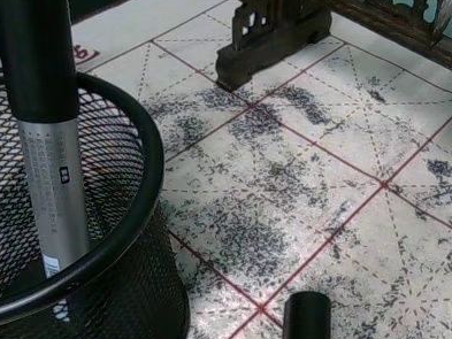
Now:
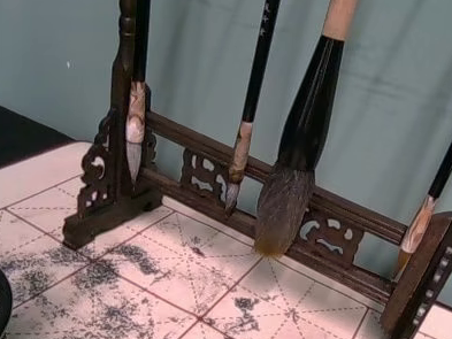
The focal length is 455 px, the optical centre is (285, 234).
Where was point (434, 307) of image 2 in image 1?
out of view
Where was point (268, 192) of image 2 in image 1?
out of view
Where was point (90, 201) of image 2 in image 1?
[246, 27]
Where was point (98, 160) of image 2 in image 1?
out of view
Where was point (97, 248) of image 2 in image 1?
[255, 90]
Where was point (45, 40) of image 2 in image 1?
out of view
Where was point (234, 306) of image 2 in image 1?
[426, 170]
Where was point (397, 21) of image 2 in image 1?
out of view
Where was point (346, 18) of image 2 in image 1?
out of view
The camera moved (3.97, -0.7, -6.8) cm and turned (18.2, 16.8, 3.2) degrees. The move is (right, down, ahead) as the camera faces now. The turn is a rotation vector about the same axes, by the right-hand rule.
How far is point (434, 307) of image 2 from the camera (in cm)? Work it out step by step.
In image 1: out of view, so can't triangulate
Depth ~ 38.0 cm
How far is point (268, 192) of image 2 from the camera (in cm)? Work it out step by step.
In image 1: out of view, so can't triangulate
Depth ~ 26.9 cm
